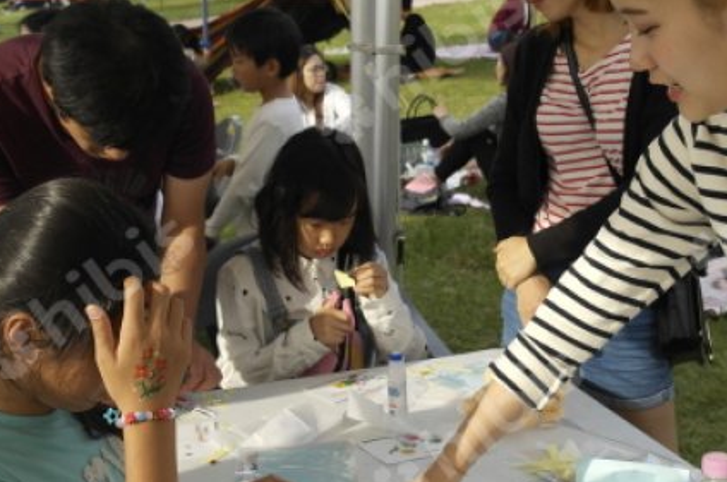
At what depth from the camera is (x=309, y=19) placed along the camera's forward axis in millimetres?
7874

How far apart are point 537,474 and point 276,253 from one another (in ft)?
3.42

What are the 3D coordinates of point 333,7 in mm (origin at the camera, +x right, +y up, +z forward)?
(-208, 1616, 7888)

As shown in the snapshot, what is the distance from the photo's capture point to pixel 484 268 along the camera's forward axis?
5.38 metres

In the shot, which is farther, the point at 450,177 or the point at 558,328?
the point at 450,177

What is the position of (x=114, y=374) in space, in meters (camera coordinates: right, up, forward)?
(-0.29, -0.15, 1.27)

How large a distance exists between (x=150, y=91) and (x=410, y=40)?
246 inches

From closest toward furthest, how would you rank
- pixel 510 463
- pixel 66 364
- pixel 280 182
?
pixel 66 364 < pixel 510 463 < pixel 280 182

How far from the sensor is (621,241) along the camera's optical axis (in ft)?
4.75

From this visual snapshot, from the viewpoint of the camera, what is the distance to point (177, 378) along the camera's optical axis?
1304 millimetres

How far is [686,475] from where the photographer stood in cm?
162

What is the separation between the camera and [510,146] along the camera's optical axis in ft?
8.15

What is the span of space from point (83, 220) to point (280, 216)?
1.22 metres

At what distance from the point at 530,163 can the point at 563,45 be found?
26 cm

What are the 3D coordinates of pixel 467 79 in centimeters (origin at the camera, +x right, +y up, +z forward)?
(98, 150, 1056)

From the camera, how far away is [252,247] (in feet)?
8.88

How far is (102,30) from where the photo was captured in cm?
206

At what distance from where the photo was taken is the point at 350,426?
2.05 metres

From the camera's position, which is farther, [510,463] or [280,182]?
[280,182]

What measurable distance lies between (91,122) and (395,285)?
106 cm

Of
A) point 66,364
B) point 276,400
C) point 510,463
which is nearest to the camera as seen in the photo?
point 66,364

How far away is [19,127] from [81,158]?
0.47ft

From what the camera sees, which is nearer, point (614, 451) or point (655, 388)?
point (614, 451)
